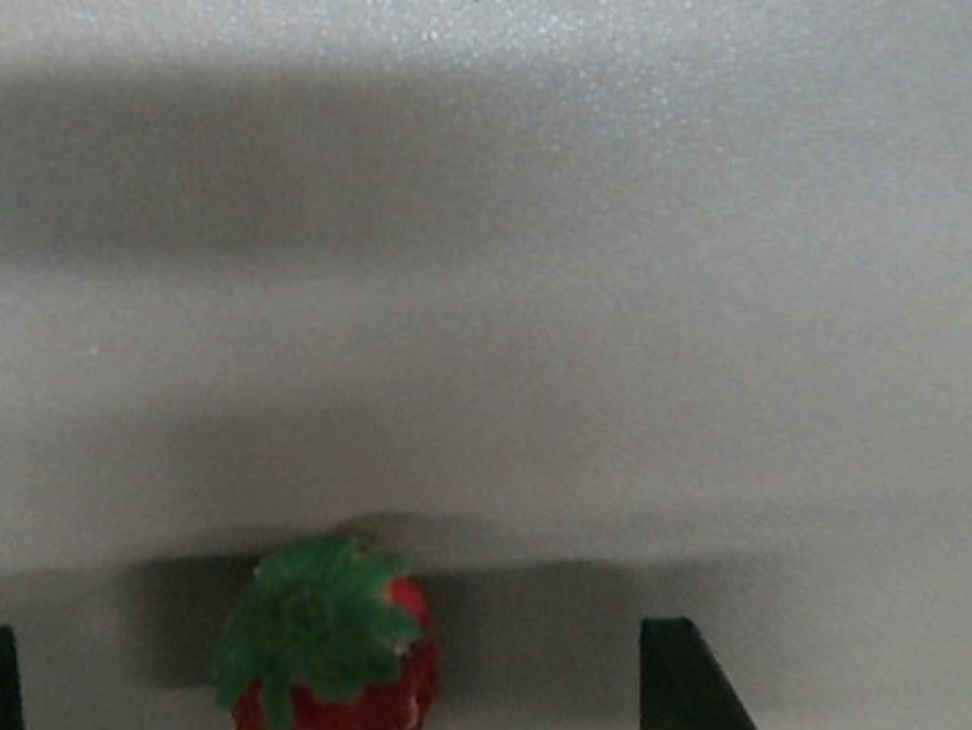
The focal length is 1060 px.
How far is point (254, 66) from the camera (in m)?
0.15
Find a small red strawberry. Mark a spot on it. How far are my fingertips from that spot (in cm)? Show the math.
Where the fingertips would meet: pixel (332, 644), depth ≈ 16.4 cm
Small red strawberry: pixel (325, 671), depth ≈ 14.3 cm
Ahead = object depth - fingertip depth = 14.3 - 16.4 = -2.1 cm
Right of the fingertips ≈ 0.0 cm
Down from the fingertips ≈ -0.4 cm
Total distance = √(ahead² + right² + down²) = √((-2.1)² + 0.0² + (-0.4)²) = 2.1 cm
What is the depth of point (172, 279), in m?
0.15
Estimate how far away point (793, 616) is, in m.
0.17
